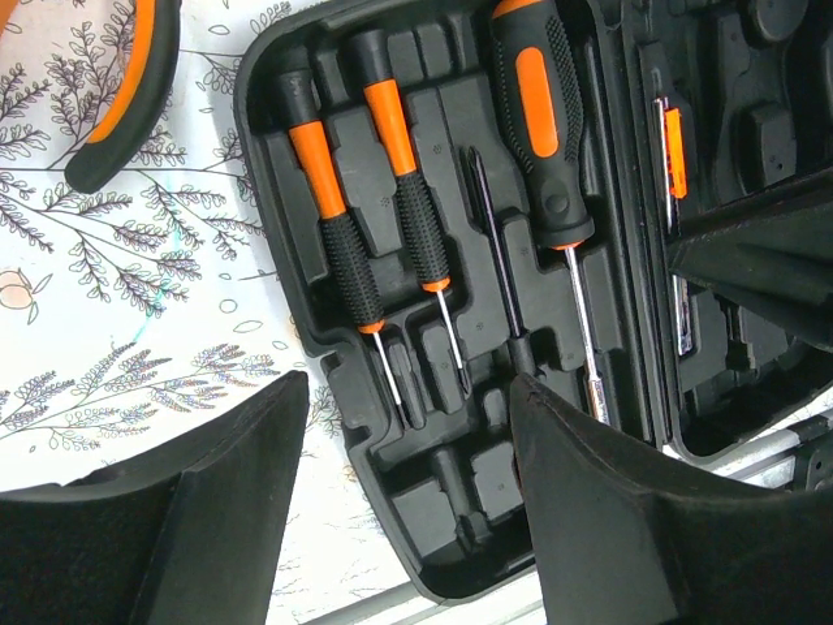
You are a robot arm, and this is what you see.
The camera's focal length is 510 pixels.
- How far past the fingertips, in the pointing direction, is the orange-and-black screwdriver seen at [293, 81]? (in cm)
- around 8.1cm
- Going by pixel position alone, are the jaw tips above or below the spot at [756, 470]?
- above
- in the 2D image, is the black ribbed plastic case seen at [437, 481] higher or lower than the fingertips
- lower
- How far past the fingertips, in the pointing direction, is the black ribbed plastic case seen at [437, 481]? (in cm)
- around 0.8cm
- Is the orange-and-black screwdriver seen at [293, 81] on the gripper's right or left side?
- left
